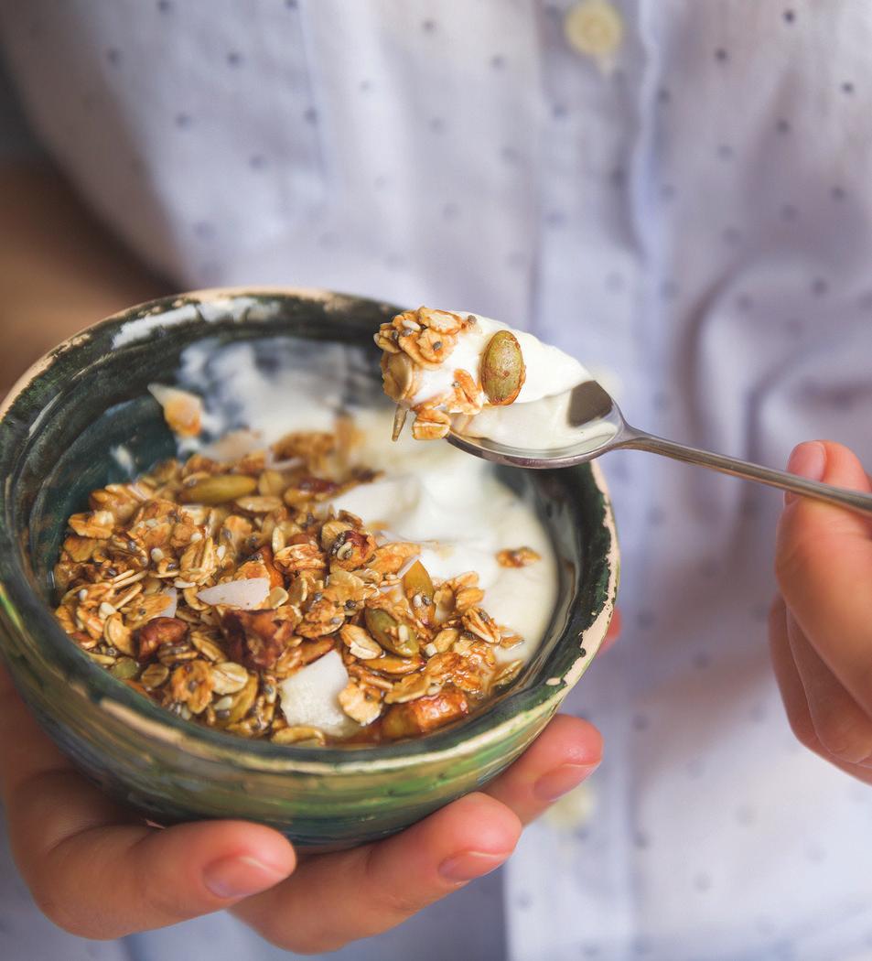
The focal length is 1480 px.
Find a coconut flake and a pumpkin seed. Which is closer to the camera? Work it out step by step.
Coconut flake: at (317, 696), depth: about 26.0 cm
Pumpkin seed: at (218, 489), depth: about 29.6 cm
Depths: 26.0 < 29.6
Closer to the camera: coconut flake
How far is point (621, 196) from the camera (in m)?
0.347
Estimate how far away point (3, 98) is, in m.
0.394
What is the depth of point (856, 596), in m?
0.258
